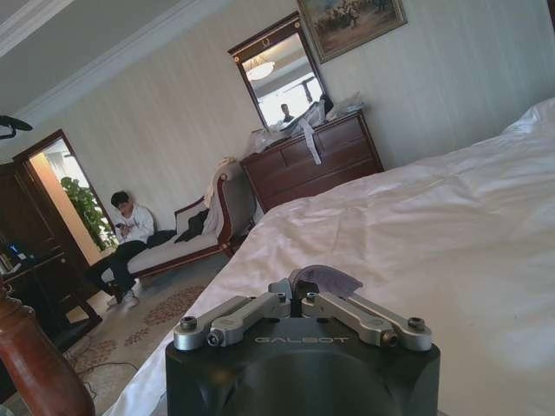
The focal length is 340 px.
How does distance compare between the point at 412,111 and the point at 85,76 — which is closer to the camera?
the point at 412,111

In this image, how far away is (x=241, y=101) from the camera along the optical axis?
3.506 m

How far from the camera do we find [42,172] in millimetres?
4672

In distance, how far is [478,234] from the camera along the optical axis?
649mm

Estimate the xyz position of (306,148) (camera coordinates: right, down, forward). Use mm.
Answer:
(289, -545, 2995)

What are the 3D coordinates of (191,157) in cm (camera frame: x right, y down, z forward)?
(-93.5, -60.2, 384.0)

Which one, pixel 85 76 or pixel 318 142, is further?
pixel 85 76

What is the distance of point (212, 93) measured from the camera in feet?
11.654

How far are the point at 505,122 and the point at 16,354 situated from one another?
3614mm

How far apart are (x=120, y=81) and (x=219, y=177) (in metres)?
1.855

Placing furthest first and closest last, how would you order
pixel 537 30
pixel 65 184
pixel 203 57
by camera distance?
pixel 65 184 → pixel 203 57 → pixel 537 30

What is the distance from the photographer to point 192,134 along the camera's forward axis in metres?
3.752

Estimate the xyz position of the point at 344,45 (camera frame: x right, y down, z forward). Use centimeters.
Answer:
(65.3, -152.1, 310.6)

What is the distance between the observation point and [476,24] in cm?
282.3

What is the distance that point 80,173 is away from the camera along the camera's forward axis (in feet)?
15.393

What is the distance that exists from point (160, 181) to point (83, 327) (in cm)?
174.2

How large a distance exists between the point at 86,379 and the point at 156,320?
2.085 feet

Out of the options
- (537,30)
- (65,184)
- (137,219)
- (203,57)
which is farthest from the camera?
(65,184)

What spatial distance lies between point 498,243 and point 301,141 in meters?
2.494

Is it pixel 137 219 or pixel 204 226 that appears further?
pixel 137 219

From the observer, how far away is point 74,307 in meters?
4.136

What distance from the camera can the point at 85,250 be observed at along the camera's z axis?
4.909 m

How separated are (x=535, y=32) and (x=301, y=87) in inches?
76.96
